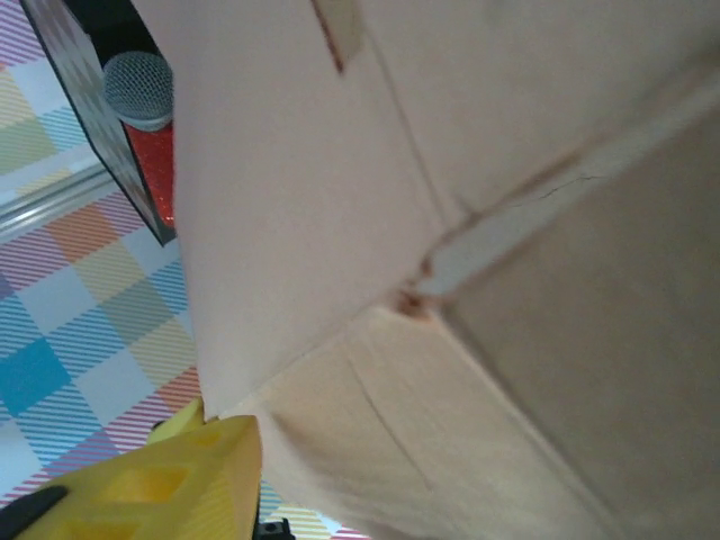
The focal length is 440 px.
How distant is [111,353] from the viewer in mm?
703

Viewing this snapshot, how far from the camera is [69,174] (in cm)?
75.3

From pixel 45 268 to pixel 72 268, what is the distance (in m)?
0.040

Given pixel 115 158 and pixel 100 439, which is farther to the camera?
pixel 100 439

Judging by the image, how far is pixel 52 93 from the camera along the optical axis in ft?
2.005

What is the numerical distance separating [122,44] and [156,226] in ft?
0.884

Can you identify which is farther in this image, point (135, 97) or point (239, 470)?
point (135, 97)

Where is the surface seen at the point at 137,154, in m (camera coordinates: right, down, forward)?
(-0.184, -0.099, 0.371)

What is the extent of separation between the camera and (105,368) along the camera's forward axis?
69.3 cm

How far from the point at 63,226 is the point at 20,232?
63mm

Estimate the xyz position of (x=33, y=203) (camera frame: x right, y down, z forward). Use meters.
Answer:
(-0.541, -0.115, 0.736)

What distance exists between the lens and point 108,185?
79.1cm

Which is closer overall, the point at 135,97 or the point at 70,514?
the point at 70,514

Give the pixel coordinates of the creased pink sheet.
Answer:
[450,225]

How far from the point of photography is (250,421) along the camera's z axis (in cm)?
8.6

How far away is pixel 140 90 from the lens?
288 mm

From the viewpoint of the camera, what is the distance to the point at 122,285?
74.4 centimetres

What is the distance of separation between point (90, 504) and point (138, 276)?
2.537 feet
